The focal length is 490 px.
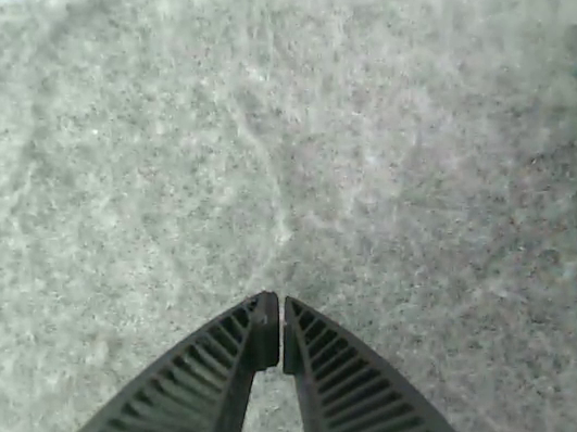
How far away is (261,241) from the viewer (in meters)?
0.150

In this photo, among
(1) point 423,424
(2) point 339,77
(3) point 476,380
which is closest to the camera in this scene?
(1) point 423,424

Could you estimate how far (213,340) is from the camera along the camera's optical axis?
109mm

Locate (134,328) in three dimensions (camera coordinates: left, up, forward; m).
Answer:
(0.045, -0.033, 0.147)

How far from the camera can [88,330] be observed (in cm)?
14.8

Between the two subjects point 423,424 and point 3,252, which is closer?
point 423,424

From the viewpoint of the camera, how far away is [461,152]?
0.151 meters

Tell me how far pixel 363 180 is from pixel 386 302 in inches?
1.49

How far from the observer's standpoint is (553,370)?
138 mm

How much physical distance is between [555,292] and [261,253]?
8.9cm

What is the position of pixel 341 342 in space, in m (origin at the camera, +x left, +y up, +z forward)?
(-0.012, -0.029, 0.111)

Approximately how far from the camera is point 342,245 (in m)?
0.148

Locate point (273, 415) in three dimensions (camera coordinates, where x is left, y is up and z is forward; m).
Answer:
(0.004, -0.057, 0.140)

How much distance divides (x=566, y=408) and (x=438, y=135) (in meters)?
0.089

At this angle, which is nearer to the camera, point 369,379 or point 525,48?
point 369,379

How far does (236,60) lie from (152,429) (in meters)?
0.117

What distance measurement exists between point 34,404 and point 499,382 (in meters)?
0.134

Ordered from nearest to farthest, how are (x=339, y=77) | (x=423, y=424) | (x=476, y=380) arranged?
(x=423, y=424) < (x=476, y=380) < (x=339, y=77)

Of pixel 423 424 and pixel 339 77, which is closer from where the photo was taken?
pixel 423 424

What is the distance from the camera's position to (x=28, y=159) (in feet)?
0.520

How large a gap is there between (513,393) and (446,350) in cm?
2.2

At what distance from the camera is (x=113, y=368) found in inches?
5.72

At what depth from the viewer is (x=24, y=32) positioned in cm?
16.7
